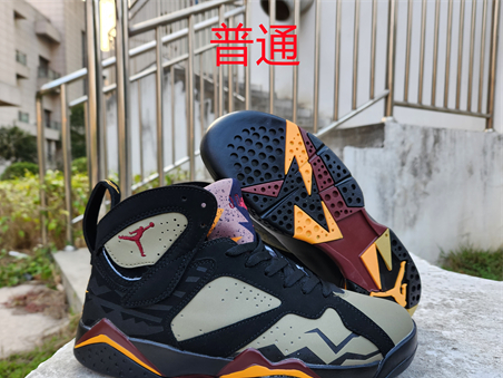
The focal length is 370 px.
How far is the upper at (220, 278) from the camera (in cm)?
32.1
